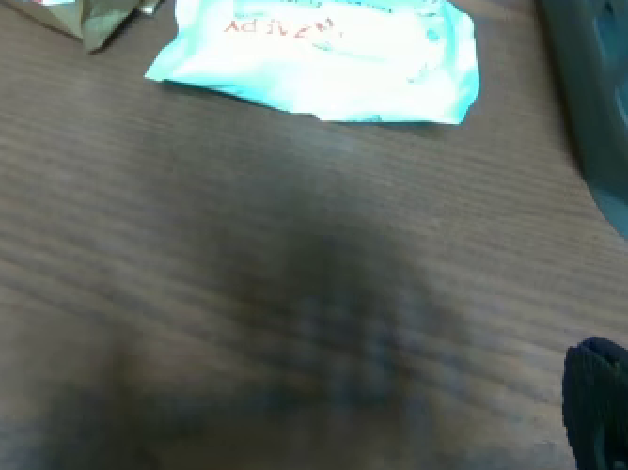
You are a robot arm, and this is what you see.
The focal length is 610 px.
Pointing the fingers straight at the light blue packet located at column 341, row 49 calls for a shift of 28 mm to the right and 5 mm up.
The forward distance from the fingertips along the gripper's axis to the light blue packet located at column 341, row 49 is 158 mm.
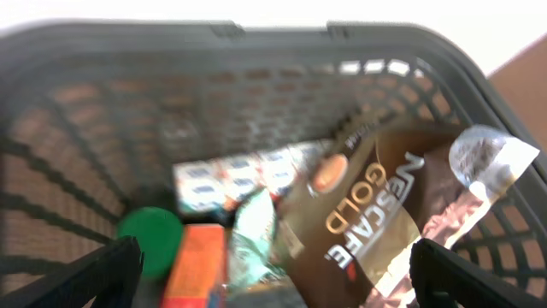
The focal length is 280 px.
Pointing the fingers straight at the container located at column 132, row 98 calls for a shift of 122 mm to the left and 11 mm up.
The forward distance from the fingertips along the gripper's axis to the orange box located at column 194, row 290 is 88 mm.
